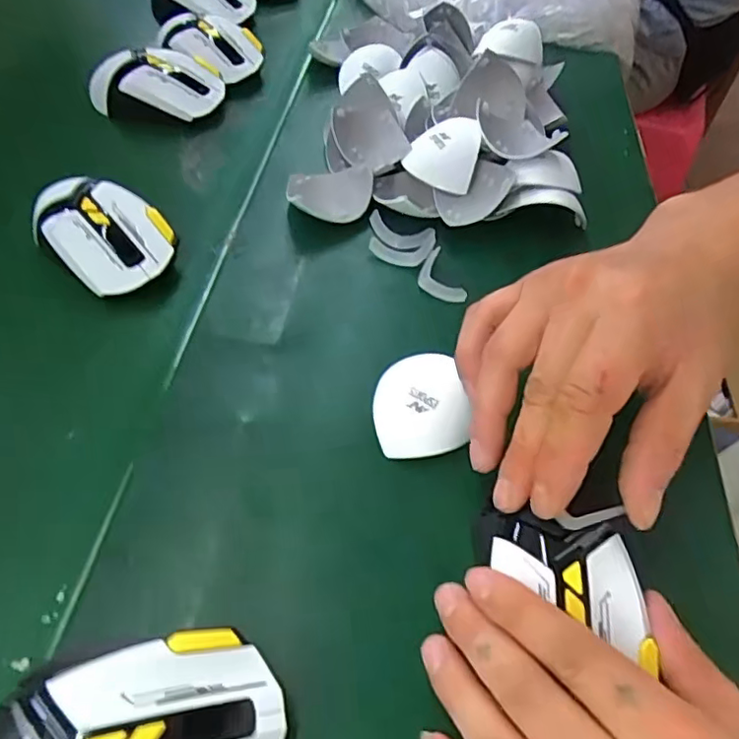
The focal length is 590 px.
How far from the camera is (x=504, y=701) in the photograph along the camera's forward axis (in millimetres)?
215

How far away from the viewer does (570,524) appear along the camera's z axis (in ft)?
0.813

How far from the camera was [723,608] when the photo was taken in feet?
1.314

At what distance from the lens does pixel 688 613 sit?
16.01 inches

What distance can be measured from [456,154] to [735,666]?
1.267ft

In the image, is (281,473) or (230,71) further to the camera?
(230,71)

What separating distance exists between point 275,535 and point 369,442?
7.0cm

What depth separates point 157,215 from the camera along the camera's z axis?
0.376 meters

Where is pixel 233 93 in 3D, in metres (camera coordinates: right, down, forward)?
(-0.118, -0.240, 0.511)

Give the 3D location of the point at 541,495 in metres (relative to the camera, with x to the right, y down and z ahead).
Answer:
(0.071, 0.052, 0.243)

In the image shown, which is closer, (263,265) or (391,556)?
(391,556)

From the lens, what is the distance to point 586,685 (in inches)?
8.08

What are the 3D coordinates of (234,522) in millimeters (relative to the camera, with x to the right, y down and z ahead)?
(-65, 73, 282)

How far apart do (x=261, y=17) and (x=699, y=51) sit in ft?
2.328

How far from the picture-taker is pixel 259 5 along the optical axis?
606mm

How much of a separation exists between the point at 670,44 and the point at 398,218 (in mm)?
738

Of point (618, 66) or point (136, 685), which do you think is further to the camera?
point (618, 66)

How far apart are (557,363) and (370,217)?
20.1cm

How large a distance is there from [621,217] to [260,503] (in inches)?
13.85

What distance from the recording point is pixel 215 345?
1.158 ft

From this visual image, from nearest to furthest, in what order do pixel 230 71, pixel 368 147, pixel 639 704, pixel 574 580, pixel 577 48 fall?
pixel 639 704, pixel 574 580, pixel 368 147, pixel 230 71, pixel 577 48

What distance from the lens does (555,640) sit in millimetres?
218

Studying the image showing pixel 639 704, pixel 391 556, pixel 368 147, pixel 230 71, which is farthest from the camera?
pixel 230 71
